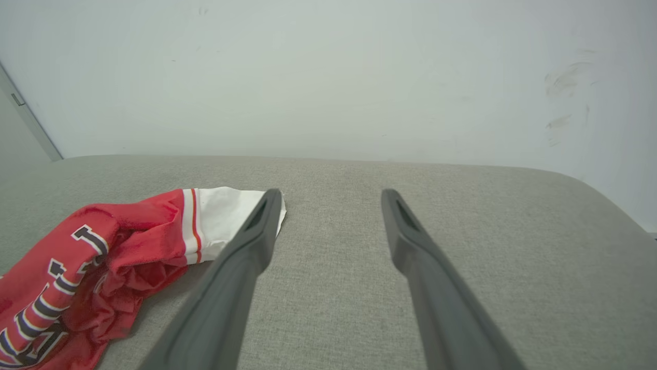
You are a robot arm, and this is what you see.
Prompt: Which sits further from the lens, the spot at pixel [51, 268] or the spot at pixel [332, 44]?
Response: The spot at pixel [332, 44].

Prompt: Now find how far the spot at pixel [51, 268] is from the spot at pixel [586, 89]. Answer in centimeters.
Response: Approximately 83.4 cm.

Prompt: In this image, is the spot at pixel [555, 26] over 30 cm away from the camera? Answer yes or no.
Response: Yes.

